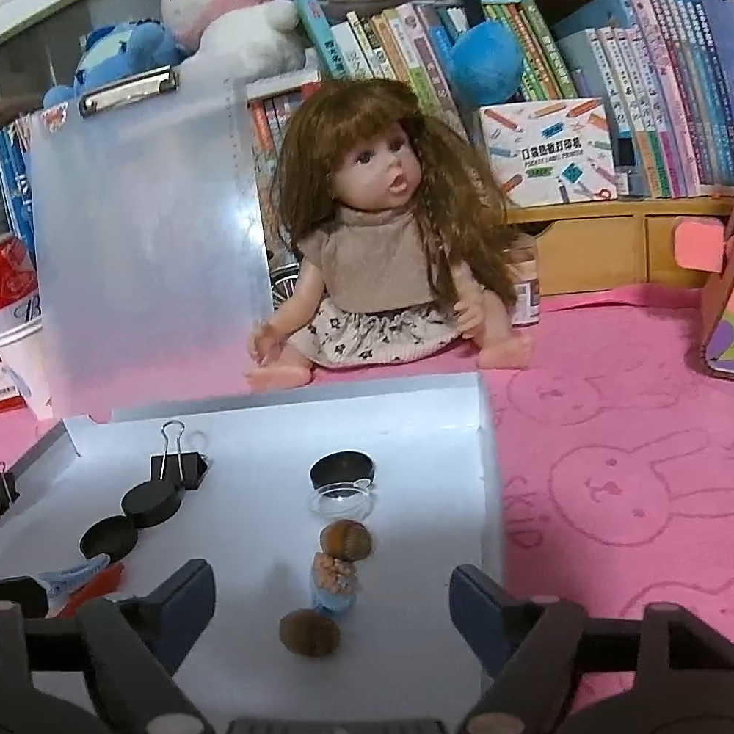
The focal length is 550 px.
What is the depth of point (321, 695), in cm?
17.9
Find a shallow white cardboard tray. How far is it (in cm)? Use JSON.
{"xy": [426, 430], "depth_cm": 31.2}
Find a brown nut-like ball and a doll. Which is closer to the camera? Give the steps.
Brown nut-like ball: pixel (345, 539), depth ≈ 22.9 cm
Doll: pixel (390, 208), depth ≈ 37.1 cm
Depths: 22.9 < 37.1
Closer: brown nut-like ball
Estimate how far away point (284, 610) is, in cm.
21.9
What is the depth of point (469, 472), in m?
0.27
